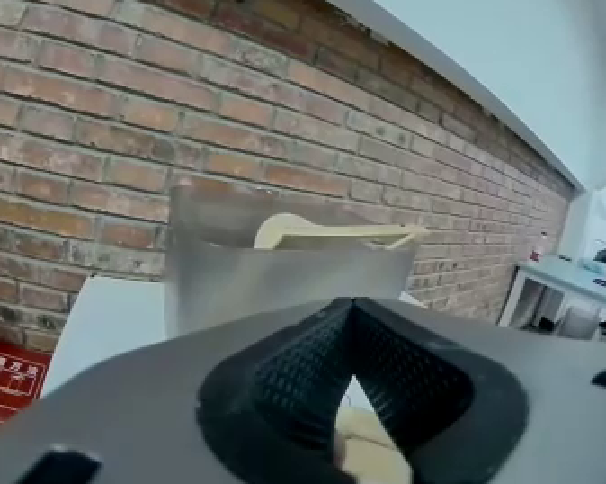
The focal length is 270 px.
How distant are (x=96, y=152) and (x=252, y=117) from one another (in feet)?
1.031

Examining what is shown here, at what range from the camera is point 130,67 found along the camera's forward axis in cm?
40.1

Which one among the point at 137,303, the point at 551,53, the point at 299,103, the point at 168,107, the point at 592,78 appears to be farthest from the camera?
the point at 592,78

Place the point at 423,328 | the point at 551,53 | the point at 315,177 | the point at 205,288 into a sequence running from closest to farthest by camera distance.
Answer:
the point at 423,328 → the point at 205,288 → the point at 315,177 → the point at 551,53

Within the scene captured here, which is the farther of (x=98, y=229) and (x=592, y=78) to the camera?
(x=592, y=78)

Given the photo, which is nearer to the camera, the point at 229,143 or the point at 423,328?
the point at 423,328

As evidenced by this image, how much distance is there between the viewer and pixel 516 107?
71.9 cm

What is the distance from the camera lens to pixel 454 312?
1.209 meters

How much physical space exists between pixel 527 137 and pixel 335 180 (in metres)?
1.015

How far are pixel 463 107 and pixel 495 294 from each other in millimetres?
1181

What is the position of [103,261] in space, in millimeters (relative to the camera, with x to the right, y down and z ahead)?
(-405, 58, 520)

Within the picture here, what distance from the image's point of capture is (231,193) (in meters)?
0.577

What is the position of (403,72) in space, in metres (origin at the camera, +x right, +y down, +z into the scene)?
(0.279, -0.470, 0.628)

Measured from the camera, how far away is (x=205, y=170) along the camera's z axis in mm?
536

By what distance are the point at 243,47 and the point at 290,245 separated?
1.336ft

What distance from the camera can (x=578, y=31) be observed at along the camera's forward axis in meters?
0.849

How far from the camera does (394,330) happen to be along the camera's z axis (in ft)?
0.294

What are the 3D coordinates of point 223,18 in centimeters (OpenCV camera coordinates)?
(-17.8, -42.8, 42.1)

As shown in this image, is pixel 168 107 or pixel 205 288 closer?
pixel 205 288

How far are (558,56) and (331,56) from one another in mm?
1327

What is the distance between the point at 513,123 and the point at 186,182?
1.155 metres

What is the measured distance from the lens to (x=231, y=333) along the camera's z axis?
94mm

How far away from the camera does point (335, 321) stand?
0.106 metres
